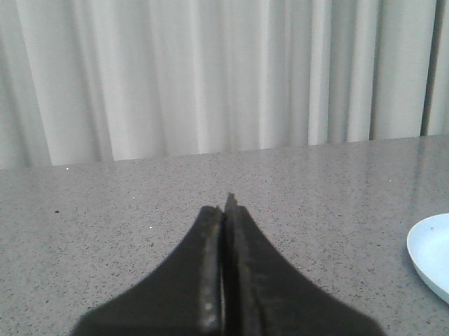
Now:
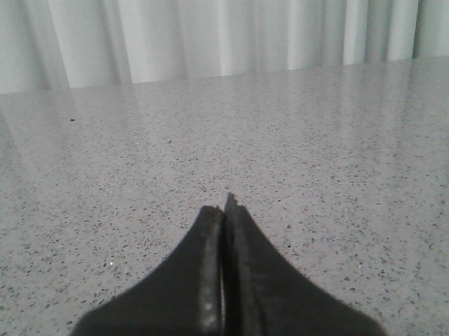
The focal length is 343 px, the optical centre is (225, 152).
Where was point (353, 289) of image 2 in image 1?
out of view
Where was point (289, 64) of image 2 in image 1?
[260, 144]
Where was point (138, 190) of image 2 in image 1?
hidden
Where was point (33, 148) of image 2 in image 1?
[19, 250]
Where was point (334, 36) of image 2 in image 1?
[301, 121]
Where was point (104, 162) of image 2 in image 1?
[90, 272]
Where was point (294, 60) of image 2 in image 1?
[265, 141]
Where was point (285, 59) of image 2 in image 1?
[257, 140]
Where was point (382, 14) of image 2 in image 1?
[341, 104]
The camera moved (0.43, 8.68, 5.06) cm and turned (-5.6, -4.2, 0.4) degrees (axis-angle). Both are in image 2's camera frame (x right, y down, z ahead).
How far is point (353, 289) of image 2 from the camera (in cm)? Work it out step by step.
Match in image 1: out of view, so can't triangulate
Depth by eye ≈ 18.8 cm
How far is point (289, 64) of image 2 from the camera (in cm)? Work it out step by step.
Match in image 1: (260, 144)
Lens distortion: small
Without the rotation = (260, 144) rotated by (5.6, 4.2, -0.4) degrees = (286, 110)
Parallax in y = 110 - 64 = 46 px
Pixels from centre = 110 - 152 = -42 px
Depth = (focal length * move down - pixels from centre * move ahead) / parallax = (343 * 8.68 - (-42) * 5.06) / 46 = (2977.24 - (-212.52)) / 46 = 3189.76 / 46 = 69.3 cm
